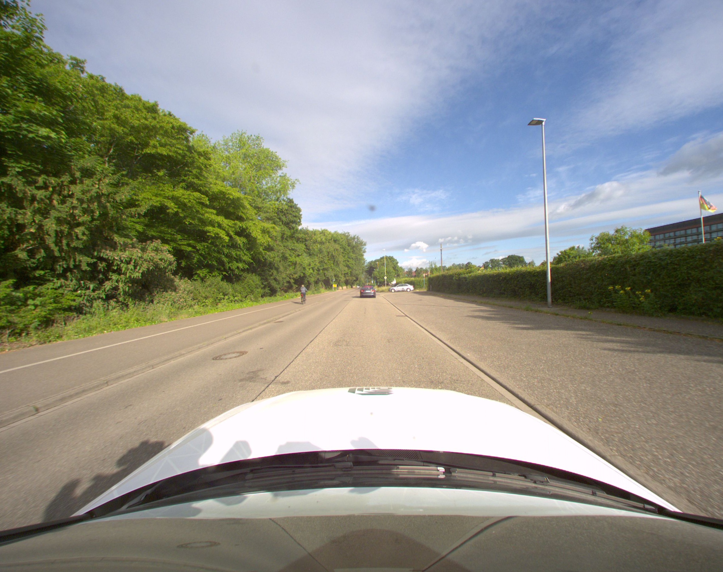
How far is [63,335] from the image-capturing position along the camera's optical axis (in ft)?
27.4

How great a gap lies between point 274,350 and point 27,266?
8.85 m

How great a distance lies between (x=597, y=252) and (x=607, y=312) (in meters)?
4.19

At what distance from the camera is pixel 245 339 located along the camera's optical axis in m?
9.00

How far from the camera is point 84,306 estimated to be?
434 inches

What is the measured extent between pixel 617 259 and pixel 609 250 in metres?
3.38

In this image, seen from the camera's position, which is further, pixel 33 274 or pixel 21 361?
pixel 33 274

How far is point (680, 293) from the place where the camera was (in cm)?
778

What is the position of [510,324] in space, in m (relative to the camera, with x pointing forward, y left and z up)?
(9.36, -4.97, -1.36)

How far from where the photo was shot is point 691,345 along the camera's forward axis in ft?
17.9

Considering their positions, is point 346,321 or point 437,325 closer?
point 437,325

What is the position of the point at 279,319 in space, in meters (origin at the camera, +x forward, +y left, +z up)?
(14.41, 4.64, -1.84)

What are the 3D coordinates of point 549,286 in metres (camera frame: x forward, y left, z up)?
(12.00, -8.11, -0.07)

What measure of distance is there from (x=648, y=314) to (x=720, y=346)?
12.4 feet

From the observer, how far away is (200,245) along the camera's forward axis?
53.5 ft

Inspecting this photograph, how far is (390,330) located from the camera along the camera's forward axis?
30.6 feet

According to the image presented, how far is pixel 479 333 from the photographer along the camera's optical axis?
802 centimetres

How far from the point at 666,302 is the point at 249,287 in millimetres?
23178

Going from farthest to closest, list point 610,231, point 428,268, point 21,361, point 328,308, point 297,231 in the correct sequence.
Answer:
point 428,268, point 297,231, point 328,308, point 610,231, point 21,361

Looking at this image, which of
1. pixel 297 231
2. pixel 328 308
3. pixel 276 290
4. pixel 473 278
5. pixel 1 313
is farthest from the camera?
pixel 297 231

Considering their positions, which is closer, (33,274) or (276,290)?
(33,274)

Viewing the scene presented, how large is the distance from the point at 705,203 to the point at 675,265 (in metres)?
13.1

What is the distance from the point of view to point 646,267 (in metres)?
8.63
